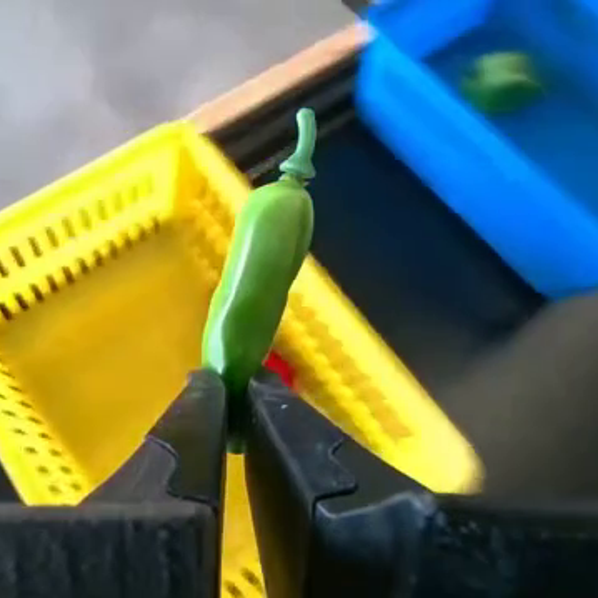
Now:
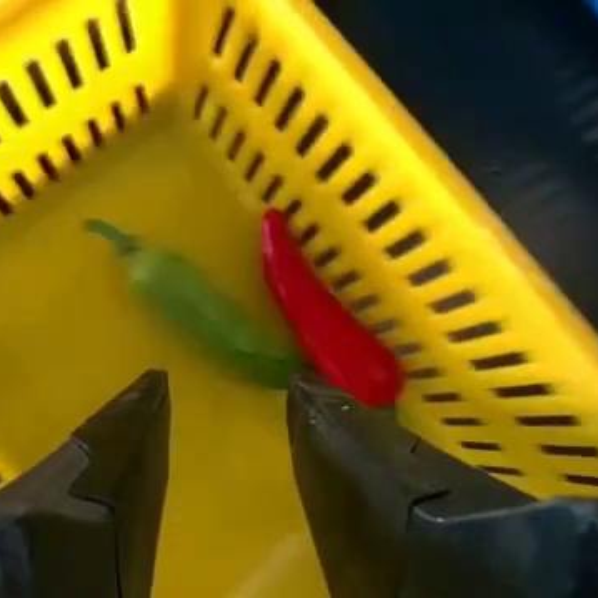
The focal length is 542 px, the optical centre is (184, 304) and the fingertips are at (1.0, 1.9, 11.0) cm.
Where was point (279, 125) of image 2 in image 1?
[231, 237]
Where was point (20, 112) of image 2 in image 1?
[89, 223]
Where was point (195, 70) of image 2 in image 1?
[187, 207]
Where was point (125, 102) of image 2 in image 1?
[146, 223]
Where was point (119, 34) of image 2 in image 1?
[146, 186]
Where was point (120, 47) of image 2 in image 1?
[146, 192]
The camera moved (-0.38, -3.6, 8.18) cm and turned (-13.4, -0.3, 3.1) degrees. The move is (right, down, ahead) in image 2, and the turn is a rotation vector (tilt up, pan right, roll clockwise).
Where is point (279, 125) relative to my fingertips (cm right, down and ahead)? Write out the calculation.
Match in image 1: (231, 237)
Lens distortion: small
With the camera's turn undone = (231, 237) rotated by (13.4, 0.3, -3.1) degrees = (229, 99)
Disparity in x = 229 - 279 = -50 px
Pixels from centre = 229 - 184 = 45 px
Depth = (focal length * move right - pixels from centre * move ahead) / disparity = (542 * (-0.38) - 45 * 8.18) / (-50) = (-205.96 - 368.1) / (-50) = -574.06 / (-50) = 11.5 cm
Right of the camera = (x - centre x) * depth / focal length = (279 - 184) * 11.5 / 542 = 2.0 cm
Down from the camera = (y - centre y) * depth / focal length = (125 - 304) * 11.5 / 542 = -3.8 cm
From the fingertips = (right, down, depth) - fingertips = (2.0, -3.8, 11.5) - (1.0, 1.9, 11.0) = (1.0, -5.7, 0.5) cm
Would the fingertips close on that exact spot? no
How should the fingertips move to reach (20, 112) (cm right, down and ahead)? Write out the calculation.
Match in image 1: (89, 223)
Lens distortion: small
With the camera's turn undone = (89, 223) rotated by (13.4, 0.3, -3.1) degrees = (78, 92)
Disparity in x = 78 - 20 = 58 px
Pixels from centre = 78 - 184 = -106 px
Depth = (focal length * move right - pixels from centre * move ahead) / disparity = (542 * (-0.38) - (-106) * 8.18) / 58 = (-205.96 - (-867.08)) / 58 = 661.12 / 58 = 11.4 cm
Right of the camera = (x - centre x) * depth / focal length = (20 - 184) * 11.4 / 542 = -3.4 cm
Down from the camera = (y - centre y) * depth / focal length = (112 - 304) * 11.4 / 542 = -4.0 cm
From the fingertips = (right, down, depth) - fingertips = (-3.4, -4.0, 11.4) - (1.0, 1.9, 11.0) = (-4.4, -5.9, 0.4) cm
Would the fingertips close on that exact spot? no
